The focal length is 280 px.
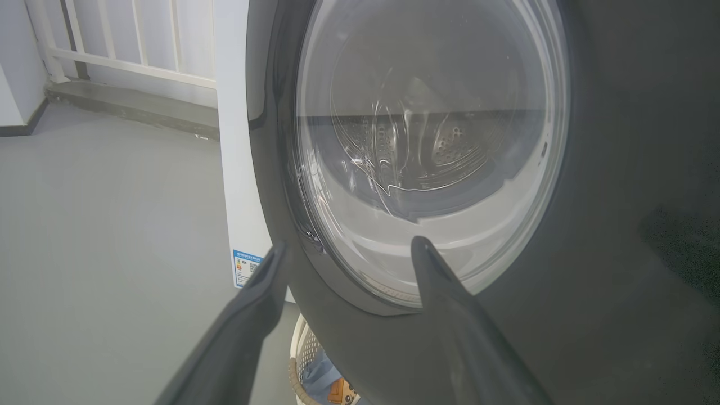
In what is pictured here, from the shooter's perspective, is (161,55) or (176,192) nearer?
(176,192)

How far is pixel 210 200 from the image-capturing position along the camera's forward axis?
913 mm

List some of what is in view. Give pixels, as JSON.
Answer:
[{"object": "blue energy sticker", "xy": [247, 266]}]

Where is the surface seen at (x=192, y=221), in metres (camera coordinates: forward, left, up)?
(0.811, 0.496, -0.012)

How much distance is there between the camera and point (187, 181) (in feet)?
3.216

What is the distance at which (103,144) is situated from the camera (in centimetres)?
108.3

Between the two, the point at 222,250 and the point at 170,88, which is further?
the point at 170,88

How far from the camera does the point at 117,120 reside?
1.298m

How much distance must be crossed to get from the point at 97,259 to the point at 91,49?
125.0cm

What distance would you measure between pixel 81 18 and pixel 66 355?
153.7 cm

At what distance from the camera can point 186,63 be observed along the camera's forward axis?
1.235m

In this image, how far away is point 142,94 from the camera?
137.8 cm

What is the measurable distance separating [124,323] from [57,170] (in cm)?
76.1

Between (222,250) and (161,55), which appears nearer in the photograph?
(222,250)

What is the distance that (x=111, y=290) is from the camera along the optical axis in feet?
1.890

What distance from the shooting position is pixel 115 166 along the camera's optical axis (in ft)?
3.174

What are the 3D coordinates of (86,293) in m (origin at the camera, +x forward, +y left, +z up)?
(0.558, 0.575, -0.161)

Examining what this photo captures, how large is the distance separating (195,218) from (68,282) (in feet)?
1.043
